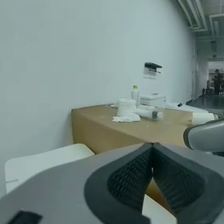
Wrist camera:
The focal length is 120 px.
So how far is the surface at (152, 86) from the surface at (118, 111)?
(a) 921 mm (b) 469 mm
(a)
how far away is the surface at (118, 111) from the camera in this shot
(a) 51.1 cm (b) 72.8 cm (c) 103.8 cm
(b)
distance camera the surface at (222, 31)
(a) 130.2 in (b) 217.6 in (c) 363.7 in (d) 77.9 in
(d)
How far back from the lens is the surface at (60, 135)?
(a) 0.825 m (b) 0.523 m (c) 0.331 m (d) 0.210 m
(a)
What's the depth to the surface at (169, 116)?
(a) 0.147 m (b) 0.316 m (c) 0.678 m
(c)
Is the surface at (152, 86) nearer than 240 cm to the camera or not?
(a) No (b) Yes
(b)
